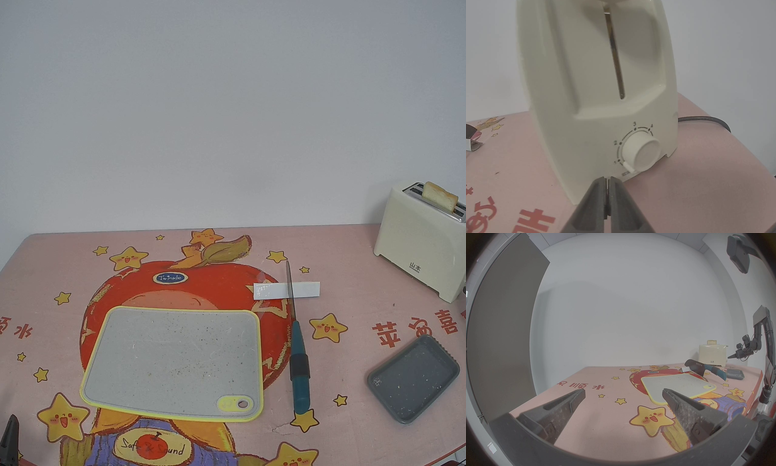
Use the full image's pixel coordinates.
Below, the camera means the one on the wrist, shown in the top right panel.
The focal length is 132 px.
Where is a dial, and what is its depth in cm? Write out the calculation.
Pixel: (640, 154)
Edge pixels: (624, 166), (654, 137)
Span in pixels = √((654 - 624)² + (166 - 137)²) = 42 px
True span ≈ 3.0 cm
Distance from the camera = focal length × true span / span in pixels = 132 × 3.0 / 42 = 9.4 cm
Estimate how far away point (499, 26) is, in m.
0.314
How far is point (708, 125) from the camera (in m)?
0.169
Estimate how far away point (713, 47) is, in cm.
28.1
